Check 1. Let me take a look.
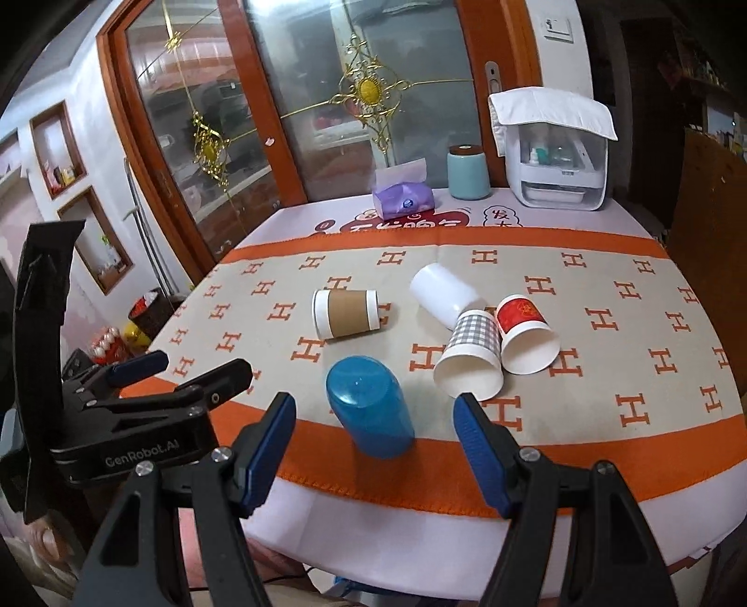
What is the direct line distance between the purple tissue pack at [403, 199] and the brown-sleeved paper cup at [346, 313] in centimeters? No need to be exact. 40 cm
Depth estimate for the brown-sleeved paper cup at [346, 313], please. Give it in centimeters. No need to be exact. 37 cm
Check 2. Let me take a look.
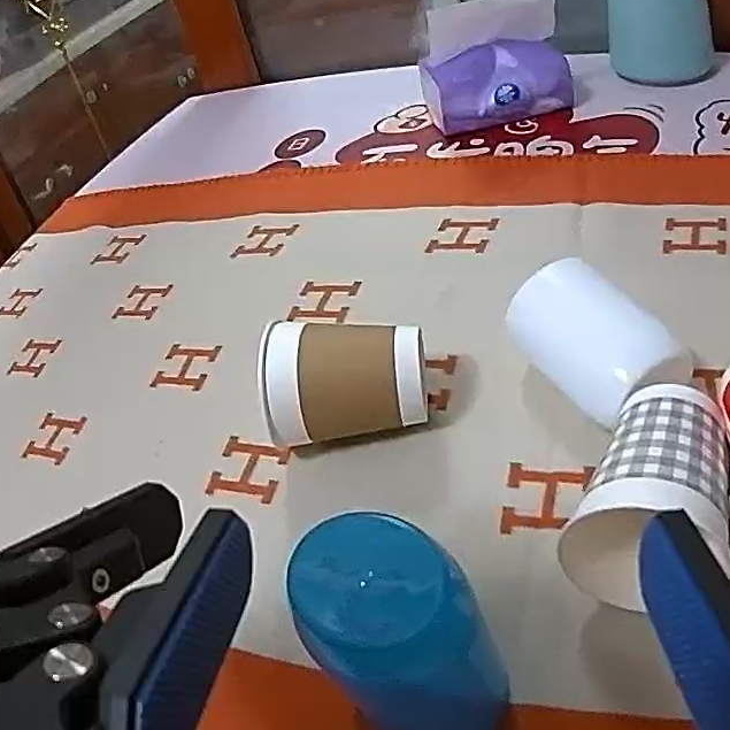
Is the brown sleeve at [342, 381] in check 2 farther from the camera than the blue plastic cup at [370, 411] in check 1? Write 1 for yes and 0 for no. 1
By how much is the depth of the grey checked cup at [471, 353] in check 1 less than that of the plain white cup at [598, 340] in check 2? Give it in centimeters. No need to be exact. 9 cm
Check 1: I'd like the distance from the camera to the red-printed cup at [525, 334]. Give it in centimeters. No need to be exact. 29 cm
